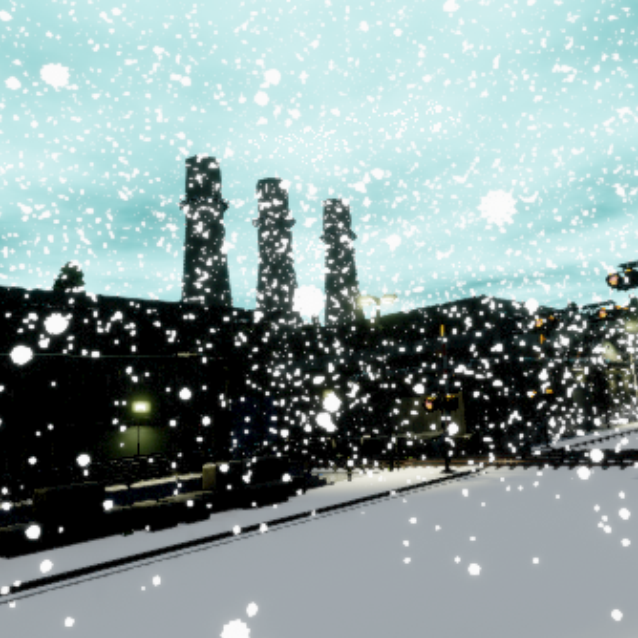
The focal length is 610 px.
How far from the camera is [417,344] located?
47.4m

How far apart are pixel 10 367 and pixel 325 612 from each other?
16.0 meters

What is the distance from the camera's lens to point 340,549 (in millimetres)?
17524

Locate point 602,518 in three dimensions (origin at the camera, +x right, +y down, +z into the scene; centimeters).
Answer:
(796, 554, 1673)

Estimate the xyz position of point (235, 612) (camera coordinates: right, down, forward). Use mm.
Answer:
(-1569, 5816, 12772)

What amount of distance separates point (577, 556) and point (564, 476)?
14.9 m

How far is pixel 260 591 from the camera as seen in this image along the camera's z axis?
1413 centimetres

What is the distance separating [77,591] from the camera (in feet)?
52.3

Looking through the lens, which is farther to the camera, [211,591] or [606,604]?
[211,591]

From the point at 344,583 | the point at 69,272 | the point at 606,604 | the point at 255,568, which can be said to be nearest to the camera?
the point at 606,604

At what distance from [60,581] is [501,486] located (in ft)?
58.2

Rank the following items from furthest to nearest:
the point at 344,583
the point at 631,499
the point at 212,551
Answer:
1. the point at 631,499
2. the point at 212,551
3. the point at 344,583

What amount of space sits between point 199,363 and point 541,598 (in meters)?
20.0

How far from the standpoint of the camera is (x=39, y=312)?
32088 mm

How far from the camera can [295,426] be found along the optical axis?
161 feet

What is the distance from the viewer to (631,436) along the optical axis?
4742cm

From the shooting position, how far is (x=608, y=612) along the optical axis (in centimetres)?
1041

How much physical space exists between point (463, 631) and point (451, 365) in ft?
111

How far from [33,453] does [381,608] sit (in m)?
15.7

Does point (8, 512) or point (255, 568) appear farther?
point (8, 512)

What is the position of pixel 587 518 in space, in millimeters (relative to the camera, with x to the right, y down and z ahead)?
(8171, 6006, 18182)

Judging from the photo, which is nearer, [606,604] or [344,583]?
[606,604]

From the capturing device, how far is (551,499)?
22.1m
